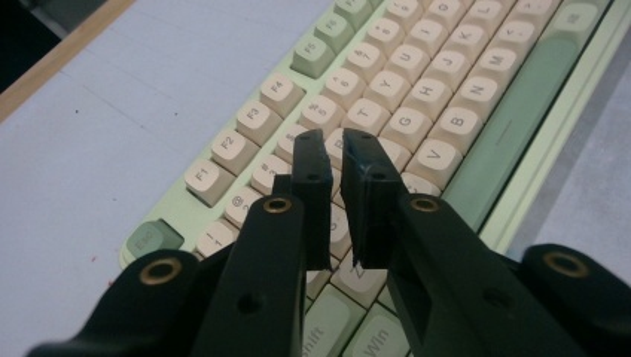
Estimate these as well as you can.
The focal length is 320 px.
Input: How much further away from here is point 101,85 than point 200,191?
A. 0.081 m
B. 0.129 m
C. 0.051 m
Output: B
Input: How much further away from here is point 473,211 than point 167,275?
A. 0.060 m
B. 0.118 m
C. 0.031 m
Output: A
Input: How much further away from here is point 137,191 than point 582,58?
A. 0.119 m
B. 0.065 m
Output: B
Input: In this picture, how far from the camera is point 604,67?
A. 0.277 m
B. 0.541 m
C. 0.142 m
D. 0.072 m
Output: C
